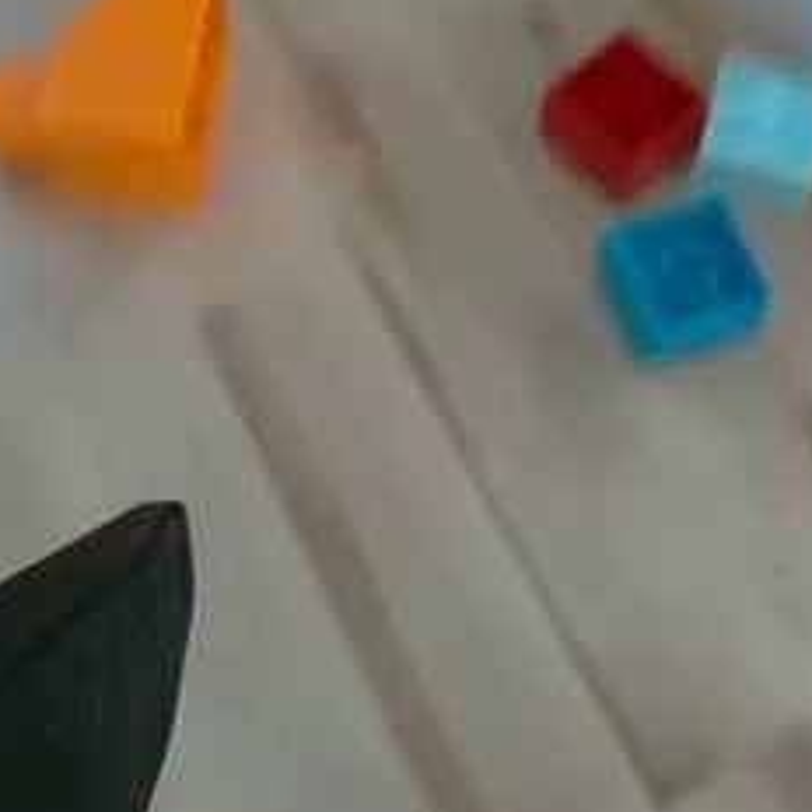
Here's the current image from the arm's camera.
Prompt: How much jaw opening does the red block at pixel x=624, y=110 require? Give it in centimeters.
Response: 3.6 centimeters

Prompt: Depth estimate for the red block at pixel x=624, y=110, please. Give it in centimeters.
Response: 29.7 centimeters

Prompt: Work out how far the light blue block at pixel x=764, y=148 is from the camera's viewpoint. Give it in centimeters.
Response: 29.7 centimeters

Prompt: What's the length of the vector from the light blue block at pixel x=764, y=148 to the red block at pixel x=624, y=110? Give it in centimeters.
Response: 3.8 centimeters

